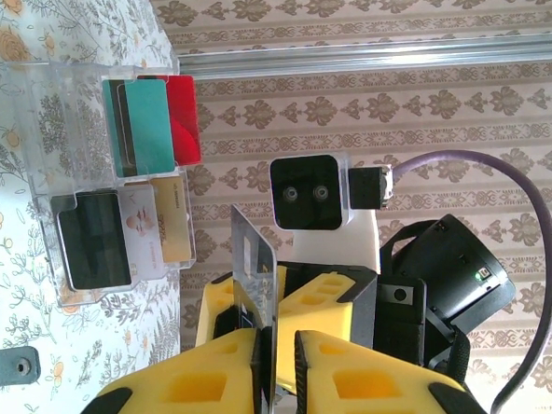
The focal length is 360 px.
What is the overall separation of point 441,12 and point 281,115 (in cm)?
36.8

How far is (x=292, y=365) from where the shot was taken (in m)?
0.120

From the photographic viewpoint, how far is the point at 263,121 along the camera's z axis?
79.6 centimetres

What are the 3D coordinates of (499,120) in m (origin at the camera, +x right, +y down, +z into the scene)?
(0.483, -0.187, 0.785)

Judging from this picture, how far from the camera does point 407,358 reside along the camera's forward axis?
169 mm

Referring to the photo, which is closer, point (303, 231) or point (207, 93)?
point (303, 231)

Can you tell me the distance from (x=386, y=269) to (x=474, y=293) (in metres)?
0.058

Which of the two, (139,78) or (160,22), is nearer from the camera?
(139,78)

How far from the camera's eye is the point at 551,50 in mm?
797

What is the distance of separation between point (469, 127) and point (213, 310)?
81.4 cm

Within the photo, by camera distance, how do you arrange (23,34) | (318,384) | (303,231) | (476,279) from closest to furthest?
(318,384) → (303,231) → (476,279) → (23,34)

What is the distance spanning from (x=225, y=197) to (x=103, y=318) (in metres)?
0.415

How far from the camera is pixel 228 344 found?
8.0 centimetres

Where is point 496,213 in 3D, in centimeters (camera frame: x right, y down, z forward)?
(45.9, 1.3, 75.2)

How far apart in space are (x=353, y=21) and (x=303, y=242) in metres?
0.648

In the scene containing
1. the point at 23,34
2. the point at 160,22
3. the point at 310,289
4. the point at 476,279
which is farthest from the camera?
the point at 160,22

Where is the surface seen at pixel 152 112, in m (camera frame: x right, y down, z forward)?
(-0.114, -0.087, 0.333)

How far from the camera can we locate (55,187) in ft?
1.017

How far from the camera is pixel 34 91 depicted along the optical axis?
291 millimetres

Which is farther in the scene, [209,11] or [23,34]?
[209,11]

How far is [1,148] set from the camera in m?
0.253

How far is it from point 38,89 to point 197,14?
455 mm

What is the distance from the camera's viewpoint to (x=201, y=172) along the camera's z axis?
778 mm
